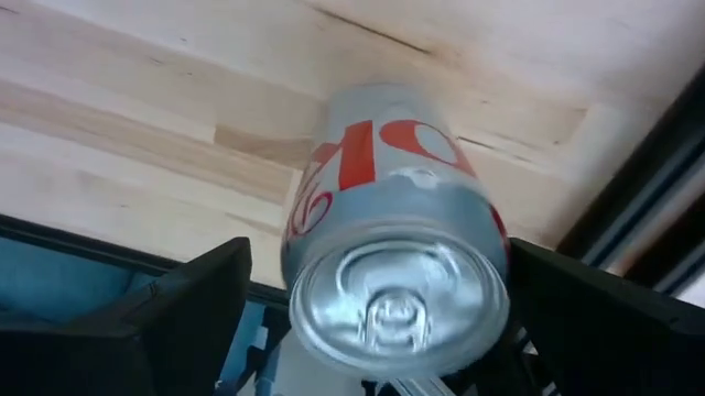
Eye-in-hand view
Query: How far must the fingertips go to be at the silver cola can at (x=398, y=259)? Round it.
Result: 2 cm
